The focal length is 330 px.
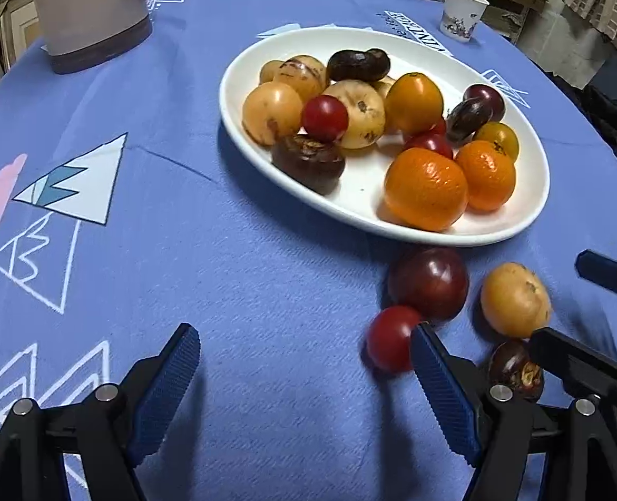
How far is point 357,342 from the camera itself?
0.155 m

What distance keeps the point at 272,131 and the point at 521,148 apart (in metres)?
0.208

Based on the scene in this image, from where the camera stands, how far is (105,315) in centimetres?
14.8

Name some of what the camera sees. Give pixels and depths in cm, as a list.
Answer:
- tabletop (252, 278): 16.8 cm

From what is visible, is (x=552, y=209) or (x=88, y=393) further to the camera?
(x=552, y=209)

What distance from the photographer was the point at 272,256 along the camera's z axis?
0.579 ft

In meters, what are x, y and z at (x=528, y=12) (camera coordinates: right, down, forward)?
(1.177, -1.247, 1.062)

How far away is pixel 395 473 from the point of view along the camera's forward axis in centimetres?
12.1

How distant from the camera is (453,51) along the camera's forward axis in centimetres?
36.3

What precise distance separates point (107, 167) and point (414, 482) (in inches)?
10.83

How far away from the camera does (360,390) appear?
0.467 feet

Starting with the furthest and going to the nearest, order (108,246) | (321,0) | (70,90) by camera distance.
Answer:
(321,0)
(70,90)
(108,246)

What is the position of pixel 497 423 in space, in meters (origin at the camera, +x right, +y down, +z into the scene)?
(0.047, 0.044, 0.063)

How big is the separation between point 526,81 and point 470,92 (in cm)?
25.2

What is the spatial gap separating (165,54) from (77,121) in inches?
5.29

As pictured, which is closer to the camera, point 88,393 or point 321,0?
point 88,393

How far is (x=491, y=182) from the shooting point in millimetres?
172

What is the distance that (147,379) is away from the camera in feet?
0.263
